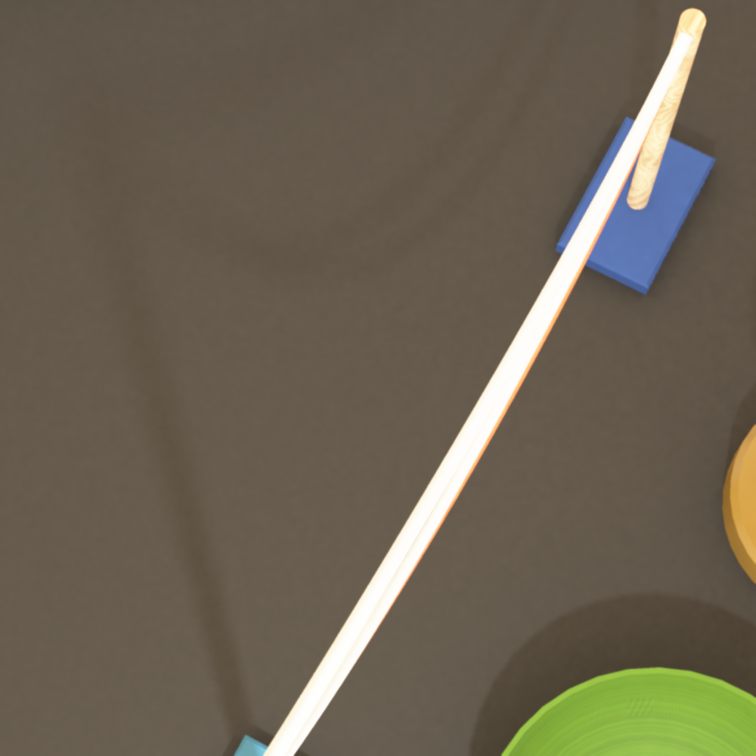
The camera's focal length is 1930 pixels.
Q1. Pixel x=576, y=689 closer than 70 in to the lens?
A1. yep

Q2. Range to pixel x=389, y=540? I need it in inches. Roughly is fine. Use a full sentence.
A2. In this image, the depth of pixel x=389, y=540 is roughly 45 in.

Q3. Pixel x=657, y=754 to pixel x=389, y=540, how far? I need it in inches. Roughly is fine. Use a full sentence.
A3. Between pixel x=657, y=754 and pixel x=389, y=540, the distance is 8 in.

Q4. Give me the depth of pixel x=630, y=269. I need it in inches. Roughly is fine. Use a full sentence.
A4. The camera sees pixel x=630, y=269 at a depth of 46 in.

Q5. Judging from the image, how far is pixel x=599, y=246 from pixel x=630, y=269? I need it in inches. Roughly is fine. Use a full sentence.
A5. The segment joining pixel x=599, y=246 and pixel x=630, y=269 has a length of 1 in.

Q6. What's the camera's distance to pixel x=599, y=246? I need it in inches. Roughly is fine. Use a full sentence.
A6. The camera sees pixel x=599, y=246 at a depth of 46 in.

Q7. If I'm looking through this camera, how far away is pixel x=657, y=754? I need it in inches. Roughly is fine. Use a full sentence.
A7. The distance between the lens and pixel x=657, y=754 is 43 in.

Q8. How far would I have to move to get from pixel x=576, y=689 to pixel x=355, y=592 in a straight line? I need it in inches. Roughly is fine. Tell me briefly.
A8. Straight-line distance, pixel x=576, y=689 to pixel x=355, y=592: 6 in.

